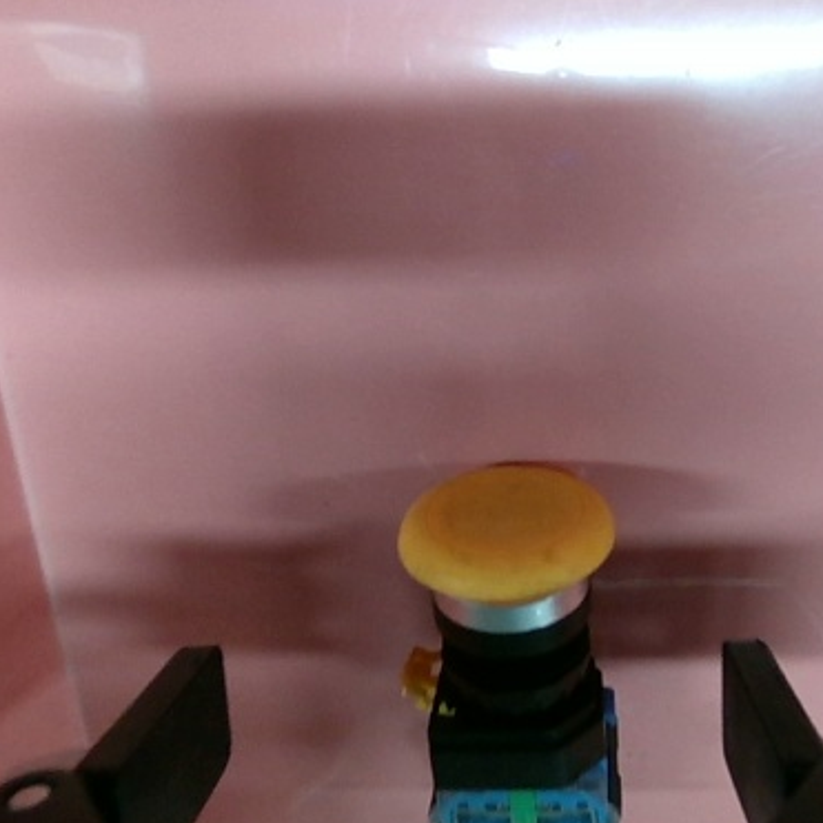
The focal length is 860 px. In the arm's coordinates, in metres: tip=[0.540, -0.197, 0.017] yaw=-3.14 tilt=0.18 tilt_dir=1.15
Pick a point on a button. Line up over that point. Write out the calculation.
Button: at (506, 588)
Where the gripper would land: (476, 668)
Offset right in the image ≈ 0.007 m
Offset up in the image ≈ 0.024 m
Image right, in the arm's axes = (cos(yaw), sin(yaw)) = (cos(-3.14), sin(-3.14)) = (-1.000, -0.002)
Image up, in the arm's axes = (-sin(yaw), cos(yaw)) = (0.002, -1.000)
Move = offset right × image right + offset up × image up = 0.007 × (-1.000, -0.002) + 0.024 × (0.002, -1.000) = (-0.007, -0.024) m
Goal = tip + move = (0.540, -0.197) + (-0.007, -0.024) = (0.533, -0.221) m
Length of the move = √((-0.007)² + (-0.024)²) = 0.025 m
Lined up to begin with (within 0.02 m)? 0.025 ≥ 0.02, so no
